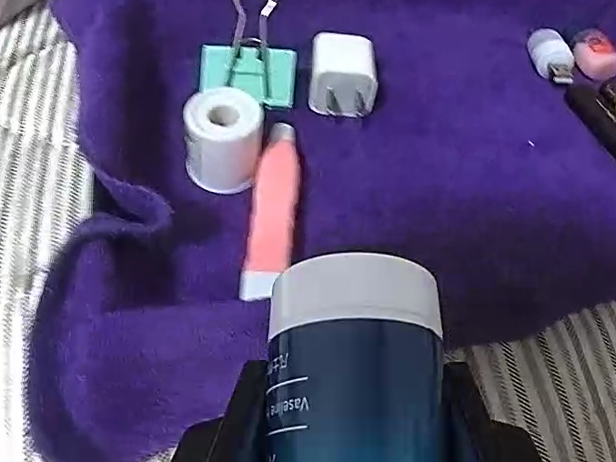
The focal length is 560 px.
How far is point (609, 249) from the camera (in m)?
0.236
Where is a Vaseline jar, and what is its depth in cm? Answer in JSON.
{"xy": [353, 421], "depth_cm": 9.1}
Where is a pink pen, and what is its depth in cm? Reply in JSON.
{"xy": [275, 223], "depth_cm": 19.7}
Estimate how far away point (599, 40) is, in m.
0.306
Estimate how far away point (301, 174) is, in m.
0.228
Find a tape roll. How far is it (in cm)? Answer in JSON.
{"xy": [223, 137], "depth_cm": 19.3}
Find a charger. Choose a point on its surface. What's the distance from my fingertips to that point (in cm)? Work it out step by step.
Where the fingertips would meet: at (354, 379), depth ≈ 13.1 cm
Charger: at (343, 72), depth ≈ 23.3 cm
Ahead = object depth - fingertip depth = 23.3 - 13.1 = 10.2 cm
Right of the fingertips ≈ -0.5 cm
Down from the fingertips ≈ -10.4 cm
Total distance = √(ahead² + right² + down²) = √(10.2² + (-0.5)² + (-10.4)²) = 14.6 cm
